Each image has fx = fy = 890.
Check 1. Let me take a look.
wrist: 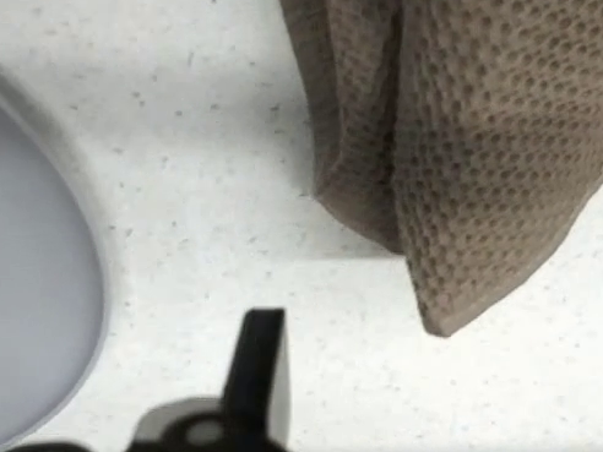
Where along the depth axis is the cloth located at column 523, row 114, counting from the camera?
approx. 24.0 cm
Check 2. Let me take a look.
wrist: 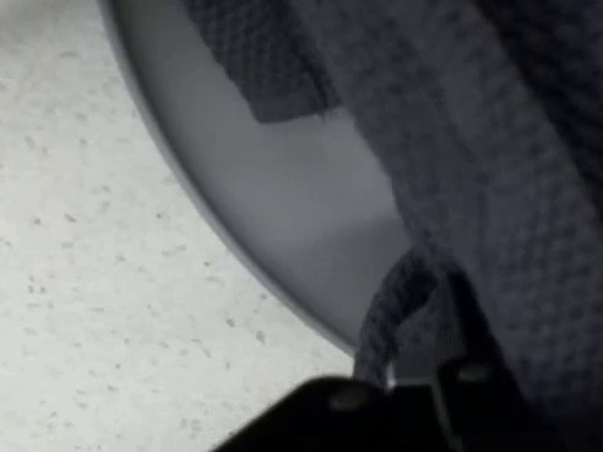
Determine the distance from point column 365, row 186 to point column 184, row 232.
approx. 5.6 cm
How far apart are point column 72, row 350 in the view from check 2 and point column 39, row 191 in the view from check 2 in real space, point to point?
approx. 6.2 cm
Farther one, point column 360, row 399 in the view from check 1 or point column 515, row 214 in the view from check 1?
point column 360, row 399 in the view from check 1
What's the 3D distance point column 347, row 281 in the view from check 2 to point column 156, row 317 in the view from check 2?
approx. 6.8 cm
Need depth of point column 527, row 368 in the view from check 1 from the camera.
approx. 42.0 cm
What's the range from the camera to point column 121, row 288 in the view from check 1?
approx. 37.1 cm
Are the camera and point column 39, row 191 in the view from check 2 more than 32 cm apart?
no
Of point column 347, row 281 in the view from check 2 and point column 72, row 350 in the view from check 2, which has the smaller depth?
point column 347, row 281 in the view from check 2
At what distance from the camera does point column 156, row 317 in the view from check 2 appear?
approx. 25.8 cm
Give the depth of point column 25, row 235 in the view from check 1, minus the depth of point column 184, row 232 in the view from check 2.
11.0 cm
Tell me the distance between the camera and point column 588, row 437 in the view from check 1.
approx. 46.2 cm
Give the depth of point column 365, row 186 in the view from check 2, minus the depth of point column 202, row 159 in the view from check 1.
-12.9 cm
